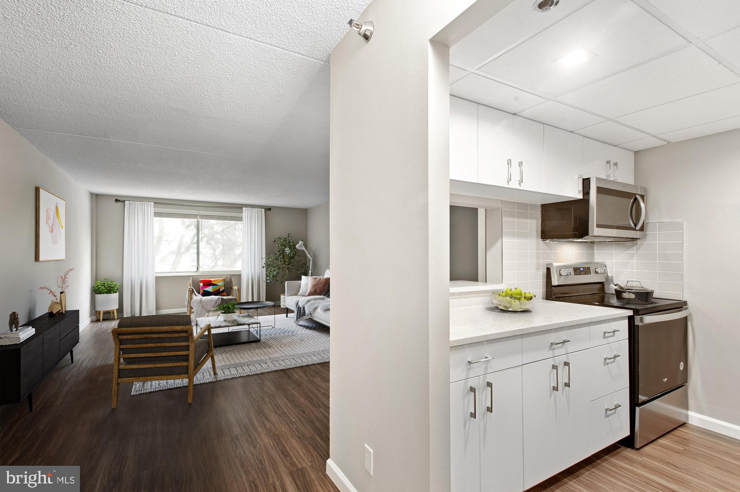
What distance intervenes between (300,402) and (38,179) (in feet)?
12.0

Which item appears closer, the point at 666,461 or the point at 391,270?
the point at 391,270

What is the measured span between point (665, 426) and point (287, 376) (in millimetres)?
3188

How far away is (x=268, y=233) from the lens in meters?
8.52

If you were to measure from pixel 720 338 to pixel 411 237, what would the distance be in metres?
2.92

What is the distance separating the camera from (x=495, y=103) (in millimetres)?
2271

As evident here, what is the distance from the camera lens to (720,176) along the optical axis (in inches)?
109

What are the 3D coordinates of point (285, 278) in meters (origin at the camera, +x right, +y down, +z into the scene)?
(-2.01, 0.78, 8.62)

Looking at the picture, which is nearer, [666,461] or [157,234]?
[666,461]

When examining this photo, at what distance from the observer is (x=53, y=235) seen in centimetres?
425

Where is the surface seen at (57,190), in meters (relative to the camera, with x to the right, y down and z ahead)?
(-3.92, -0.70, 4.53)

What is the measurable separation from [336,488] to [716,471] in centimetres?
226

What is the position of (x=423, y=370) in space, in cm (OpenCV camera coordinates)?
(19, 46, 132)

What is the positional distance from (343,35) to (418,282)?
1.38 meters

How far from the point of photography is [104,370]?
153 inches

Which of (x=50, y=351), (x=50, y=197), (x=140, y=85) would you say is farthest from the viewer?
(x=50, y=197)

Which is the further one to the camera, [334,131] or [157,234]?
[157,234]

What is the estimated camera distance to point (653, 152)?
315cm

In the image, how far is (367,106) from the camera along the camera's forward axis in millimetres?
1682

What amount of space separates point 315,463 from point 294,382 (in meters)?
1.48

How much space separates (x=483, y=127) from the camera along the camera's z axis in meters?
2.28

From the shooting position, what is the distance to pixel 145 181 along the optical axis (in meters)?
5.54

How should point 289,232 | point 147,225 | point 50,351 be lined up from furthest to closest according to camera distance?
point 289,232, point 147,225, point 50,351
